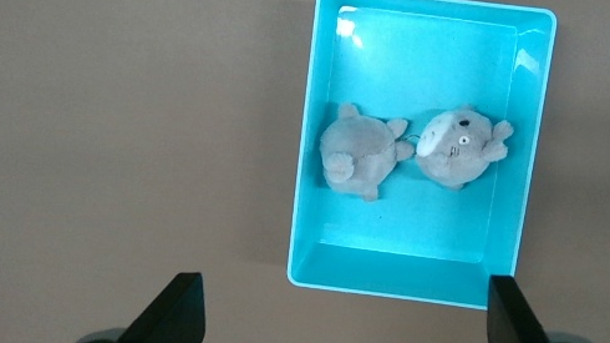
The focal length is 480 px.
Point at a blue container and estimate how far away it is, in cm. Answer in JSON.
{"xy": [412, 57], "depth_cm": 59.0}
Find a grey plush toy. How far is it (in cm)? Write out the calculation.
Location: (360, 146)
Opposite edges: (321, 140), (395, 163)
Size in pixels = √((395 − 321)² + (163 − 140)²) = 77 px
True size ≈ 8.9 cm
Depth = focal length × true size ÷ size in pixels = 480 × 8.9 ÷ 77 = 55.5 cm
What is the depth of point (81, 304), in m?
0.632
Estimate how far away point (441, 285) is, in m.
0.552
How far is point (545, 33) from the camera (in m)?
0.500
